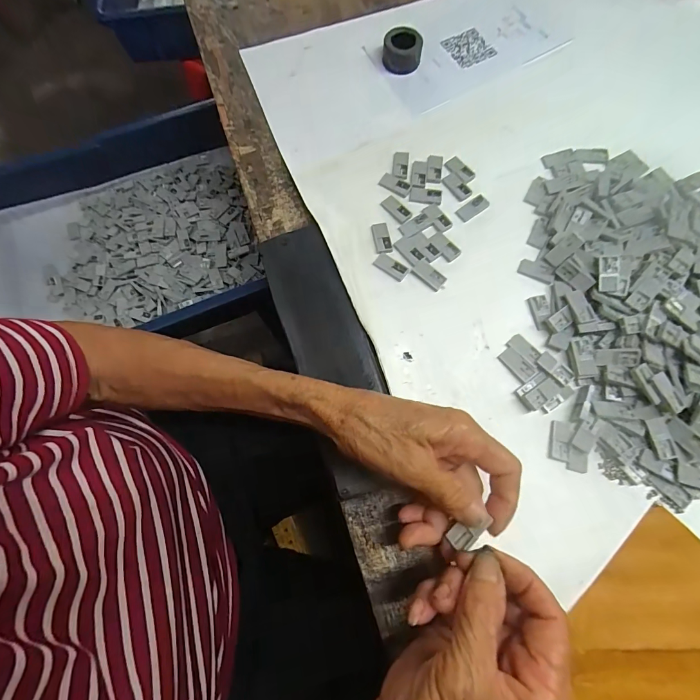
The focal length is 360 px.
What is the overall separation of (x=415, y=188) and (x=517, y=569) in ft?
0.971

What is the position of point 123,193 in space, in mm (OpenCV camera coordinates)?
(-334, -231, 537)

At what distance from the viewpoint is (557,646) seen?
17.0cm

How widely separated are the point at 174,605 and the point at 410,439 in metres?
0.197

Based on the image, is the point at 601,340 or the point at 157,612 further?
the point at 601,340

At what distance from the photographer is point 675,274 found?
0.283m

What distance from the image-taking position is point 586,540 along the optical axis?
24.8cm

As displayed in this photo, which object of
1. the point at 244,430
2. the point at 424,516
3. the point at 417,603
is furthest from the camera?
the point at 244,430

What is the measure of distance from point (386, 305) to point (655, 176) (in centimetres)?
27.2

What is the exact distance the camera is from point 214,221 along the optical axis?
49.3 centimetres

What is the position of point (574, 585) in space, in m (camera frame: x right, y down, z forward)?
(0.147, 0.154, 0.237)

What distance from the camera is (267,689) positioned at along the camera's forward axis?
0.290 m

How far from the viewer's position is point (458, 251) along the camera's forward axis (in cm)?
31.2

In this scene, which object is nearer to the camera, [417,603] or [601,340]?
[417,603]

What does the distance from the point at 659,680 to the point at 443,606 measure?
0.564 ft

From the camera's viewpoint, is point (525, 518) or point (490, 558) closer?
point (490, 558)

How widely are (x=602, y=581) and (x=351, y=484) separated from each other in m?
0.178

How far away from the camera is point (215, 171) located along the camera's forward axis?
1.801ft

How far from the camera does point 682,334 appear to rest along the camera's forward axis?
0.878ft

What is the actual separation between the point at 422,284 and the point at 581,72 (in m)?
0.295

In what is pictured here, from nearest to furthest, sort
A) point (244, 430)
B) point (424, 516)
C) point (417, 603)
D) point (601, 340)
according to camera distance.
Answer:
point (417, 603)
point (424, 516)
point (601, 340)
point (244, 430)

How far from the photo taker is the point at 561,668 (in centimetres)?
16.7

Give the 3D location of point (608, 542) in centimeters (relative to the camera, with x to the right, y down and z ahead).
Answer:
(17.7, 13.2, 24.9)
